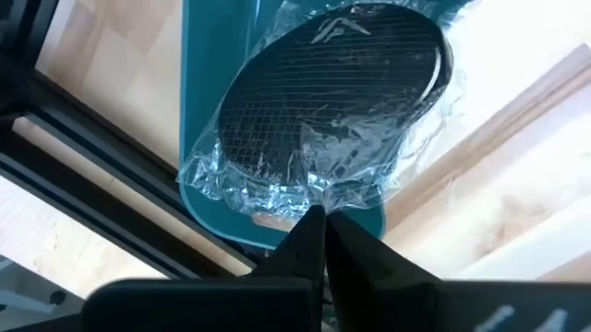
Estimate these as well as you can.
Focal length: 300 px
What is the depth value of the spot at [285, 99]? That's 4.7 in.
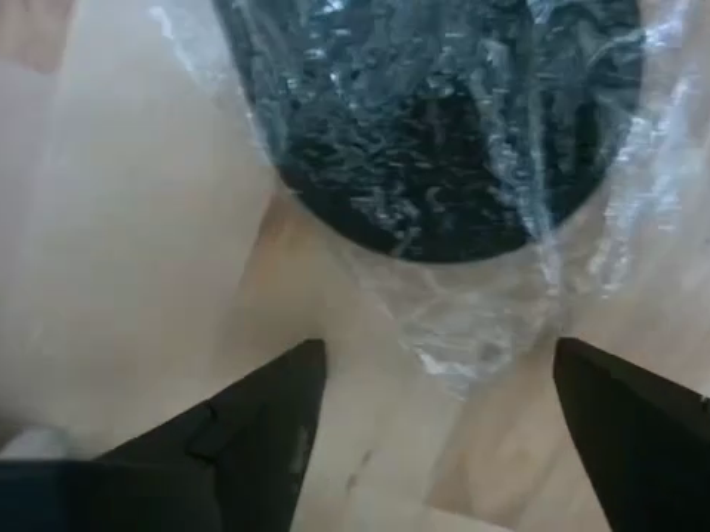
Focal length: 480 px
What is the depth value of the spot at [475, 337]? That's 4.5 in.
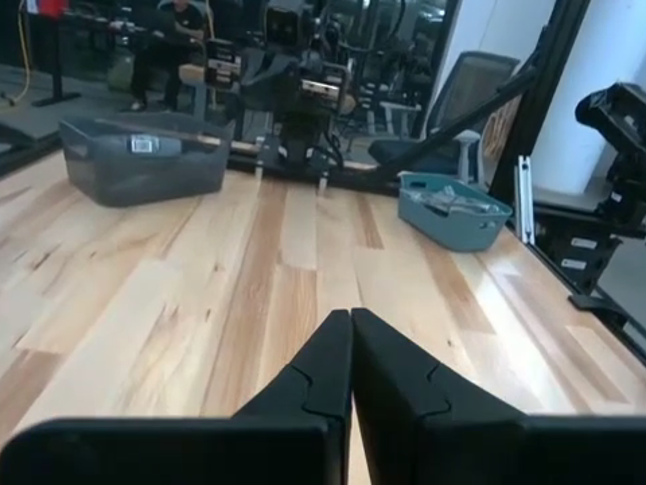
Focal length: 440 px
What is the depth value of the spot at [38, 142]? That's 24.7 in.
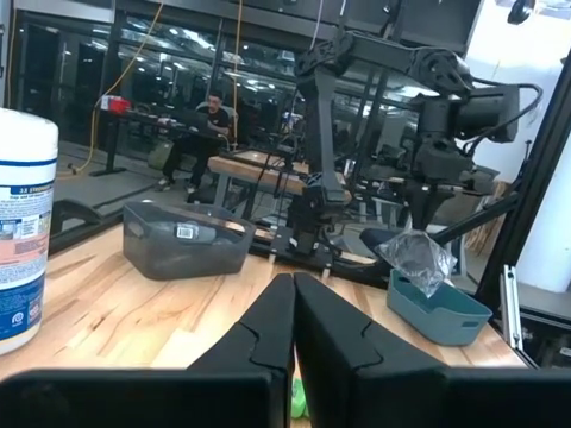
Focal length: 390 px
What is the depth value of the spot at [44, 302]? That's 17.1 in.
